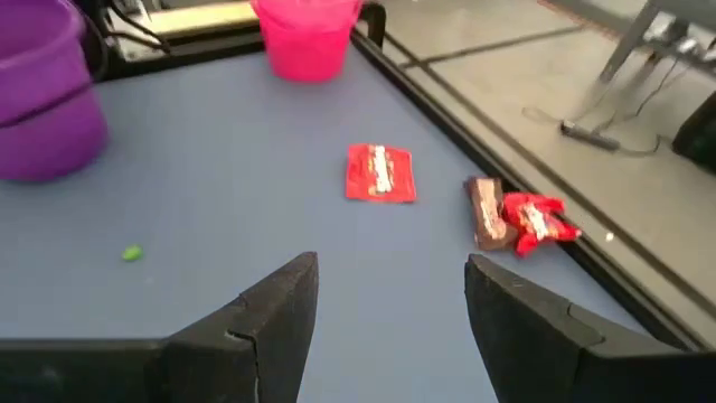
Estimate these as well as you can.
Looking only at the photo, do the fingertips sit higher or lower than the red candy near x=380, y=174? Lower
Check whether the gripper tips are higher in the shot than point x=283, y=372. Yes
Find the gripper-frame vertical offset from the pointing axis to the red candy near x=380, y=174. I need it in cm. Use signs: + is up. -5.5
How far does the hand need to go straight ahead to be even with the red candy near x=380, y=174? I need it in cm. 29.0
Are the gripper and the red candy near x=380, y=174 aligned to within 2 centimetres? No
